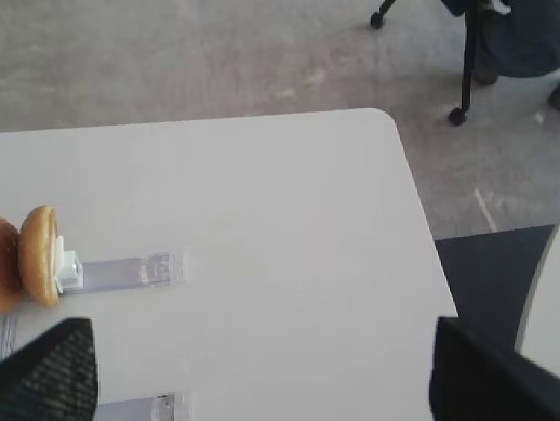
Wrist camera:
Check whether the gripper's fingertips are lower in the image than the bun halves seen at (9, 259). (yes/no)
Yes

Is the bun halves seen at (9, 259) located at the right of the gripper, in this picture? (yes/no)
No

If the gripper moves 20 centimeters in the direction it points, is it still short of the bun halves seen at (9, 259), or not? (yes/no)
Yes

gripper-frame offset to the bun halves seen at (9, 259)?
22.8 centimeters left, 12.2 centimeters down and 33.6 centimeters forward

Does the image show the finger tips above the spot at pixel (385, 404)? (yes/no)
Yes

